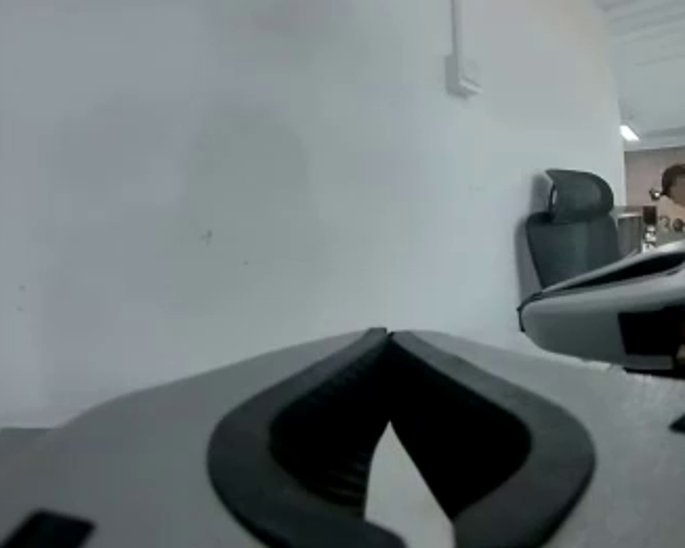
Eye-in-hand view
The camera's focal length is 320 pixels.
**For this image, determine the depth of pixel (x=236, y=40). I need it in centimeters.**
It's 38.1 centimeters away.

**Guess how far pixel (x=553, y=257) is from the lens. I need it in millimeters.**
The depth is 820 millimeters.

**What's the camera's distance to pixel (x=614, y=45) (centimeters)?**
I'd estimate 181.5 centimeters.

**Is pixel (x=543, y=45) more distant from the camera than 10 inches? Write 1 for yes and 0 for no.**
1

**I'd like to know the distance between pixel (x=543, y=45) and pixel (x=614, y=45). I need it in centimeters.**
The distance is about 241.6 centimeters.

